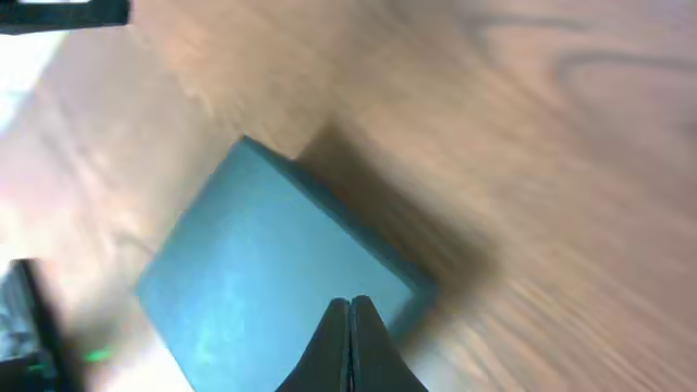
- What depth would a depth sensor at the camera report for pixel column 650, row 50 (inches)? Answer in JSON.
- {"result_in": 10.5}
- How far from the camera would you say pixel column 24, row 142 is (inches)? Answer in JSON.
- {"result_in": 26.9}
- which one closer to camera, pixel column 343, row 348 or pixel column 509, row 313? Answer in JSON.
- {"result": "pixel column 343, row 348"}
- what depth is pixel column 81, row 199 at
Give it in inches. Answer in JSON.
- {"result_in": 21.9}
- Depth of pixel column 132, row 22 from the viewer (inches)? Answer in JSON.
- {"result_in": 23.9}
